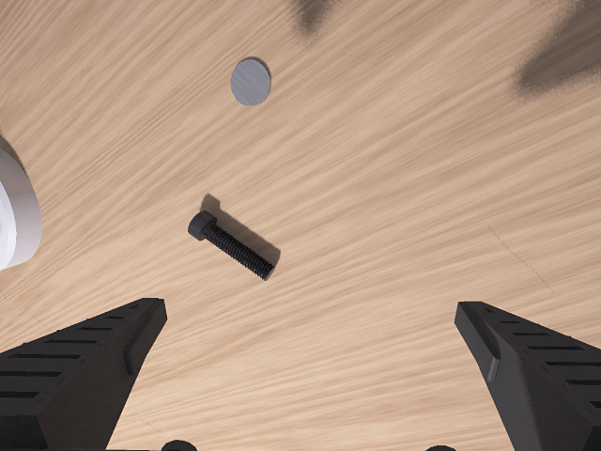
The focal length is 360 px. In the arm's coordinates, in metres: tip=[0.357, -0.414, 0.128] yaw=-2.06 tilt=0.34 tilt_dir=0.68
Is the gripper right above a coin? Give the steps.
Coin: at (251, 83)
Going straight down, the gripper lands at: (365, 226)
Offset right in the image ≈ -0.057 m
Offset up in the image ≈ 0.067 m
Image right, in the arm's axes = (cos(yaw), sin(yaw)) = (cos(-2.06), sin(-2.06)) = (-0.470, -0.883)
Image up, in the arm's axes = (-sin(yaw), cos(yaw)) = (0.883, -0.470)
Move = offset right * image right + offset up * image up = -0.057 * (-0.470, -0.883) + 0.067 * (0.883, -0.470) = (0.086, 0.019) m
Target = tip + move = (0.357, -0.414) + (0.086, 0.019) = (0.443, -0.395) m
Distance to move = sqrt(0.086^2 + 0.019^2) = 0.088 m
Lined up (within 0.02 m)? 0.088 >= 0.02, so no
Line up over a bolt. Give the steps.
Bolt: at (228, 244)
Going straight down, the gripper lands at: (365, 226)
Offset right in the image ≈ -0.069 m
Offset up in the image ≈ -0.013 m
Image right, in the arm's axes = (cos(yaw), sin(yaw)) = (cos(-2.06), sin(-2.06)) = (-0.470, -0.883)
Image up, in the arm's axes = (-sin(yaw), cos(yaw)) = (0.883, -0.470)
Move = offset right * image right + offset up * image up = -0.069 * (-0.470, -0.883) + (-0.013) * (0.883, -0.470) = (0.021, 0.067) m
Target = tip + move = (0.357, -0.414) + (0.021, 0.067) = (0.378, -0.347) m
Distance to move = sqrt(0.021^2 + 0.067^2) = 0.070 m
Already lined up (within 0.02 m)? 0.070 >= 0.02, so no
